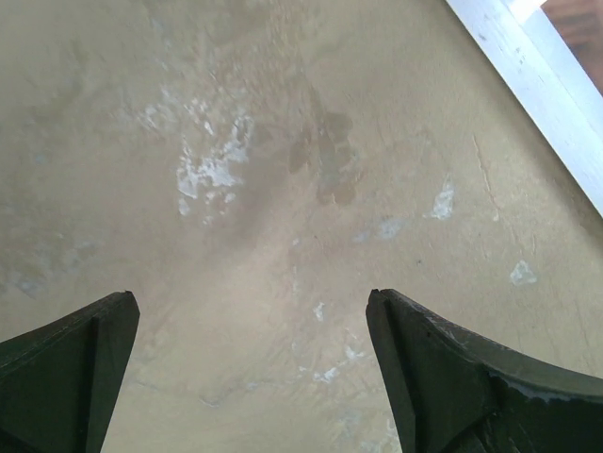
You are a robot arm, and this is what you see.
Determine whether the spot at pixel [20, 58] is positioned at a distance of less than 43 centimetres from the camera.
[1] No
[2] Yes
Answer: [2] Yes
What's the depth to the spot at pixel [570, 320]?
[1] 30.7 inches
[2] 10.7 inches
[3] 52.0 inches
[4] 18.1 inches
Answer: [2] 10.7 inches
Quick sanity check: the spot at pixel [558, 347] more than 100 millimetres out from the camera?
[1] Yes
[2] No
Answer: [1] Yes
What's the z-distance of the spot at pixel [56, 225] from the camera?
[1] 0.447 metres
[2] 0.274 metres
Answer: [2] 0.274 metres
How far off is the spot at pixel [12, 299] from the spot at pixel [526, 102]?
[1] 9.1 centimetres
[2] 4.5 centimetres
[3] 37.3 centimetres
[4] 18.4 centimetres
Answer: [3] 37.3 centimetres
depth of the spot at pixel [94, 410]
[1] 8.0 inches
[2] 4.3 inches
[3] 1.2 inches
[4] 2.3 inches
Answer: [2] 4.3 inches
